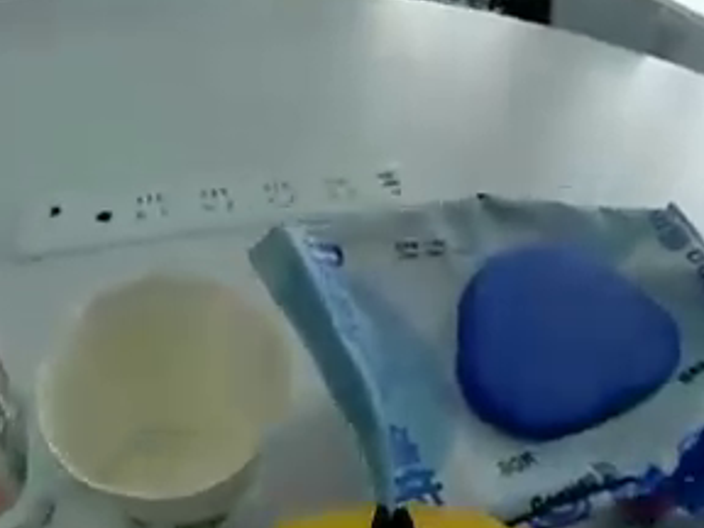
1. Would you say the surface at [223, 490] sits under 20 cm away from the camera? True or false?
True.
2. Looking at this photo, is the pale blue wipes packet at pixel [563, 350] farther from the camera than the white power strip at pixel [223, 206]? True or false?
False.
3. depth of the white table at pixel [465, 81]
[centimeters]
Roughly 49.7 cm.
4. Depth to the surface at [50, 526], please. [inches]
Roughly 6.3 in.
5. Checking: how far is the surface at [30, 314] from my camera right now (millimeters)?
Roughly 229 mm.
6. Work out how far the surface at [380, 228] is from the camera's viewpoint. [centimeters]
Roughly 15.8 cm.
